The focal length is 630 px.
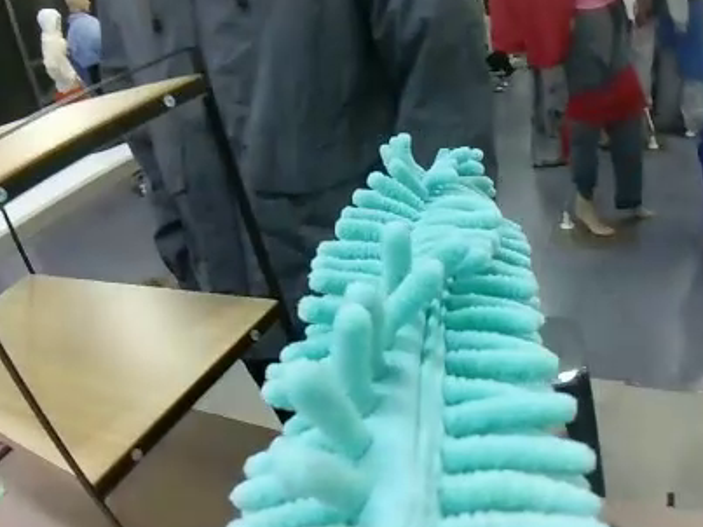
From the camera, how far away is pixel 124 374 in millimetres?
439

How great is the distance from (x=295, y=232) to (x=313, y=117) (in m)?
0.128

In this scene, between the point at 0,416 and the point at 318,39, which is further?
the point at 318,39

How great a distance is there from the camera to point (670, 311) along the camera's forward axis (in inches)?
73.50

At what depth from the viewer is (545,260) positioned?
92.38 inches

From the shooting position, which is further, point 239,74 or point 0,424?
point 239,74

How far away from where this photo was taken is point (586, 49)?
79.63 inches

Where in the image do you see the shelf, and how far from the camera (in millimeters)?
(96,353), 477 millimeters

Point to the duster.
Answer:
[417, 381]

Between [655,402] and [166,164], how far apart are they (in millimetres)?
1426

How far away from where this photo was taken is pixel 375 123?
0.633 m

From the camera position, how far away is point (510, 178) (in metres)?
3.098

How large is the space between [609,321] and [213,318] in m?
1.716

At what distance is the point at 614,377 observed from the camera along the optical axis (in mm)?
1684

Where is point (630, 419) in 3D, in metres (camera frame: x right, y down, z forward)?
(0.742, 0.414, 1.527)

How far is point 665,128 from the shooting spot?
121.68 inches

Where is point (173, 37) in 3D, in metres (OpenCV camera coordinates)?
(-0.193, -0.244, 0.633)

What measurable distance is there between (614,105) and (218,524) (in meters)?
2.061

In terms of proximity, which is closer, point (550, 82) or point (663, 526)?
point (663, 526)
